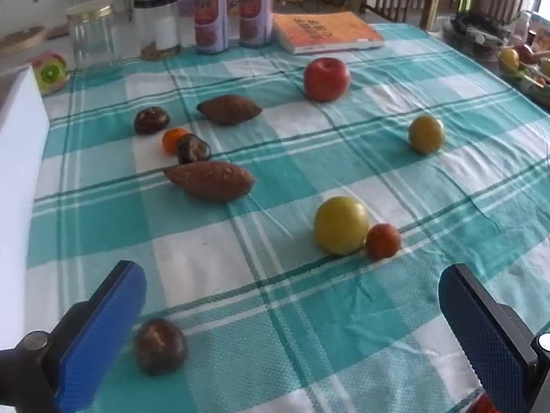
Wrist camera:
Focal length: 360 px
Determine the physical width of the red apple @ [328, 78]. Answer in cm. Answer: 6.6
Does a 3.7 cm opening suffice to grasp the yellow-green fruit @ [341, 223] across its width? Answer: No
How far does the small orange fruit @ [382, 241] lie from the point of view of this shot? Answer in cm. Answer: 30.7
